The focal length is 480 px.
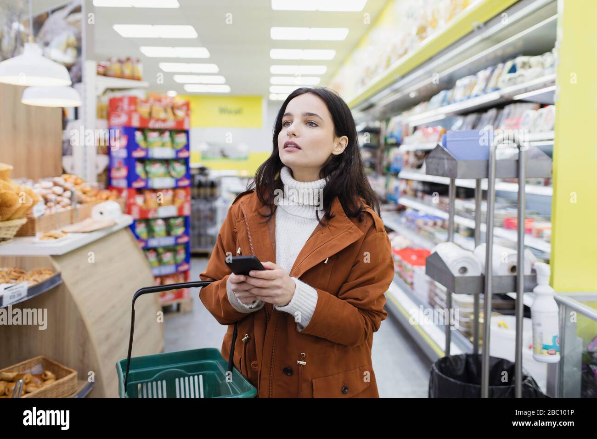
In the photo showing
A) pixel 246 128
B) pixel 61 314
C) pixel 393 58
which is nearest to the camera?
pixel 61 314

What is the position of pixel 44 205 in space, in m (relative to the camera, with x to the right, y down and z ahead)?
(-1.55, -0.09, 2.91)

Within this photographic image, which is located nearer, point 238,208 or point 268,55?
point 238,208

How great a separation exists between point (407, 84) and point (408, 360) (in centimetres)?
271

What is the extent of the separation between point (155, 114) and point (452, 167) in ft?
11.1

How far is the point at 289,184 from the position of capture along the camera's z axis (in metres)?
1.42

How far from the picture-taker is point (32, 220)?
2627 millimetres

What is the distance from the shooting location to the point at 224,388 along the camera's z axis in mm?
1290

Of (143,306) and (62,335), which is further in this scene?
(143,306)

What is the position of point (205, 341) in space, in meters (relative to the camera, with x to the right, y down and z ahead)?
(-0.78, 1.02, 3.97)

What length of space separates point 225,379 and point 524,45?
2869 millimetres

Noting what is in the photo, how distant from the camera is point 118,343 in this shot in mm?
2738

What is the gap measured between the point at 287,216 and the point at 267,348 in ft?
1.27

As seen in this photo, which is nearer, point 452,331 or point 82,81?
point 452,331

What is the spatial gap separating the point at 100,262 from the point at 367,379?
80.6 inches

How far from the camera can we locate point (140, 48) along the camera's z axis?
360 inches

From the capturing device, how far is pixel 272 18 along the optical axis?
6824 millimetres

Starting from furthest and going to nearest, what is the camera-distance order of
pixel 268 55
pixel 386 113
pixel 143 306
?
pixel 268 55 > pixel 386 113 > pixel 143 306

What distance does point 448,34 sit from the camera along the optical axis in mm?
3307

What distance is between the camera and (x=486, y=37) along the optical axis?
2977 mm

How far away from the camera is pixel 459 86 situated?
3924mm

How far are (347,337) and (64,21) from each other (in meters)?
4.22

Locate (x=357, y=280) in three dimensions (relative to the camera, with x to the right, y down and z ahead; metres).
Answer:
(0.17, 0.17, 1.33)
